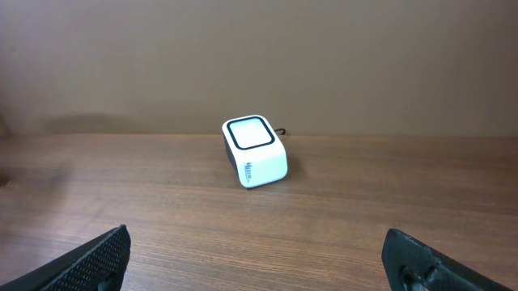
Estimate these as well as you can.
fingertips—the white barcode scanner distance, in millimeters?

349 millimetres

